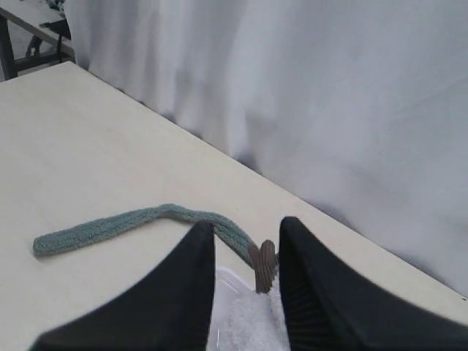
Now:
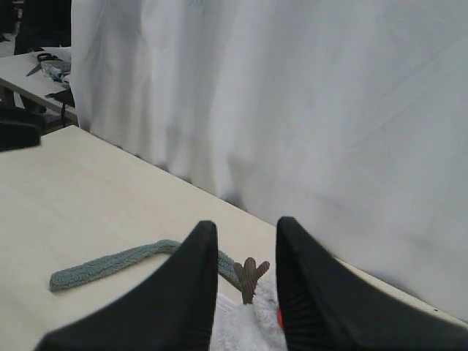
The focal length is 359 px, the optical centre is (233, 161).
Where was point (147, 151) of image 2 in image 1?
[152, 98]
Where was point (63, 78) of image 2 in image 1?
[60, 6]
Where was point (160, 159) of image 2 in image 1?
[167, 108]
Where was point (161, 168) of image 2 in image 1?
[168, 119]
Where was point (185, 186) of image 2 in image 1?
[194, 141]
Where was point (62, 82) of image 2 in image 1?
[59, 11]
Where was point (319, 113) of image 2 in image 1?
[362, 67]
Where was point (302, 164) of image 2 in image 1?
[333, 127]
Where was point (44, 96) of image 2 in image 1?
[39, 26]
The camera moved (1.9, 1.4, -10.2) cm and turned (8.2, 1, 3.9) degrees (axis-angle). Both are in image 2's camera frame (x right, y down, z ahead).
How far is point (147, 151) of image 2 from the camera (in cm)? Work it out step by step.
In image 1: (152, 98)
Lens distortion: small
With the camera's turn undone = (152, 98) rotated by (-8.2, -1, -3.9) degrees = (144, 156)
Shift in y = 156 − 151 = 5 px, too small to triangulate
Depth by eye ≈ 90.4 cm
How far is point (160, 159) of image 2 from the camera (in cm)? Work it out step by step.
In image 1: (167, 108)
Lens distortion: small
With the camera's turn undone = (167, 108) rotated by (-8.2, -1, -3.9) degrees = (159, 164)
Shift in y = 164 − 159 = 5 px, too small to triangulate
Depth by eye ≈ 89.3 cm
